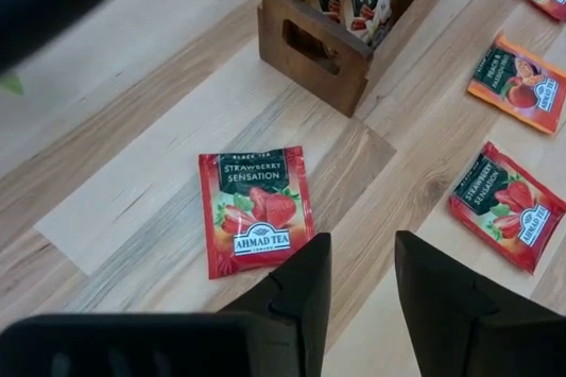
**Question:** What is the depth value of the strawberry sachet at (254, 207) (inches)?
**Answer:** 8.2 in

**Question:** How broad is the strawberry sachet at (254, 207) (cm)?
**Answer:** 6.3 cm

